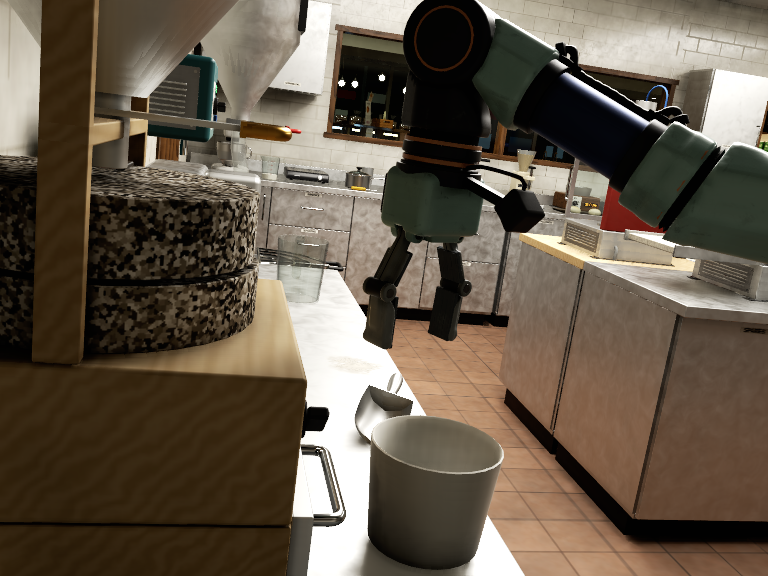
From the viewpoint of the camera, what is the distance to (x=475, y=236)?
5.059 meters

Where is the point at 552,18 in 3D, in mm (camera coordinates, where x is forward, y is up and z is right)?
(5436, 2010, 1257)

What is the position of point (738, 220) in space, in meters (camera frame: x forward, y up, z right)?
(0.472, 0.044, 0.230)

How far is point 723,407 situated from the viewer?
8.095 ft

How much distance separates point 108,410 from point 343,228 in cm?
439.5

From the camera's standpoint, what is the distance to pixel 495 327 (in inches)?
209.08

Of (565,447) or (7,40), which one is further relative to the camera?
(565,447)

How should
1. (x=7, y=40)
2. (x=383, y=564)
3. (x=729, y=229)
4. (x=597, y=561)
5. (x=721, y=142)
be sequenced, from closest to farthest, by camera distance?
(x=729, y=229)
(x=383, y=564)
(x=7, y=40)
(x=597, y=561)
(x=721, y=142)

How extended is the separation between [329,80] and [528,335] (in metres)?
2.677

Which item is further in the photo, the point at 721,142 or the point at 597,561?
the point at 721,142

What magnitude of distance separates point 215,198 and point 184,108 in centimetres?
107.9

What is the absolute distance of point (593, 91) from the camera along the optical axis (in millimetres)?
525

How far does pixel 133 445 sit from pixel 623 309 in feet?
7.942

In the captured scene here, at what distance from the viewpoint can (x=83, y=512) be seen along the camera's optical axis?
513 millimetres

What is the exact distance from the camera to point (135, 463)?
0.512 meters

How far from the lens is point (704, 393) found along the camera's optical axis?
243.9 centimetres

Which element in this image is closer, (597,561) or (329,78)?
(597,561)

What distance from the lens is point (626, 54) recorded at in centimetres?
561.0

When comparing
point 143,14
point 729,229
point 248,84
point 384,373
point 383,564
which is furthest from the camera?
point 248,84

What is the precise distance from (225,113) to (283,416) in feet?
16.157

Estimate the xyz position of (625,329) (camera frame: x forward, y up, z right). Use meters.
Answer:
(2.661, -0.152, 0.882)

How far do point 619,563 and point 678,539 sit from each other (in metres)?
0.349

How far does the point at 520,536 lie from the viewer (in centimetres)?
251.0
